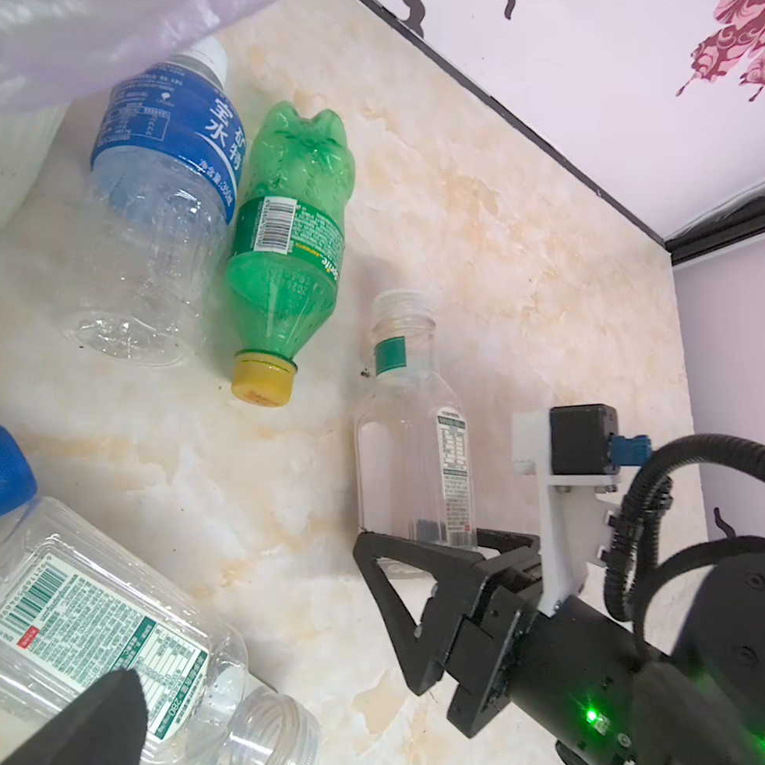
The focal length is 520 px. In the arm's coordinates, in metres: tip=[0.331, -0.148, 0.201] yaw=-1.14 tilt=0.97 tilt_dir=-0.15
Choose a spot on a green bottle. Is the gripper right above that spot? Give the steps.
Green bottle: at (287, 233)
Going straight down, the gripper lands at: (154, 637)
Error right in the image ≈ 0.040 m
Error up in the image ≈ 0.172 m
Image right, in the arm's axes = (cos(yaw), sin(yaw)) = (cos(-1.14), sin(-1.14)) = (0.418, -0.909)
Image up, in the arm's axes = (-sin(yaw), cos(yaw)) = (0.909, 0.418)
Move = error right * image right + error up * image up = 0.040 * (0.418, -0.909) + 0.172 * (0.909, 0.418) = (0.173, 0.036) m
New position = tip + move = (0.331, -0.148) + (0.173, 0.036) = (0.504, -0.112) m
Distance to move = sqrt(0.173^2 + 0.036^2) = 0.177 m
Lined up (within 0.02 m)? 0.177 >= 0.02, so no
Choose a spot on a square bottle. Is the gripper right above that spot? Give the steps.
Square bottle: at (83, 629)
Going straight down, the gripper lands at: (154, 637)
Error right in the image ≈ -0.024 m
Error up in the image ≈ 0.003 m
Image right, in the arm's axes = (cos(yaw), sin(yaw)) = (cos(-1.14), sin(-1.14)) = (0.418, -0.909)
Image up, in the arm's axes = (-sin(yaw), cos(yaw)) = (0.909, 0.418)
Move = error right * image right + error up * image up = -0.024 * (0.418, -0.909) + 0.003 * (0.909, 0.418) = (-0.007, 0.023) m
New position = tip + move = (0.331, -0.148) + (-0.007, 0.023) = (0.324, -0.125) m
Distance to move = sqrt((-0.007)^2 + 0.023^2) = 0.024 m
Lined up (within 0.02 m)? 0.024 >= 0.02, so no
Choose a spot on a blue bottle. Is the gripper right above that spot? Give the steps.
Blue bottle: at (154, 201)
Going straight down, the gripper lands at: (154, 637)
Error right in the image ≈ -0.020 m
Error up in the image ≈ 0.164 m
Image right, in the arm's axes = (cos(yaw), sin(yaw)) = (cos(-1.14), sin(-1.14)) = (0.418, -0.909)
Image up, in the arm's axes = (-sin(yaw), cos(yaw)) = (0.909, 0.418)
Move = error right * image right + error up * image up = -0.020 * (0.418, -0.909) + 0.164 * (0.909, 0.418) = (0.141, 0.087) m
New position = tip + move = (0.331, -0.148) + (0.141, 0.087) = (0.472, -0.061) m
Distance to move = sqrt(0.141^2 + 0.087^2) = 0.166 m
Lined up (within 0.02 m)? 0.166 >= 0.02, so no
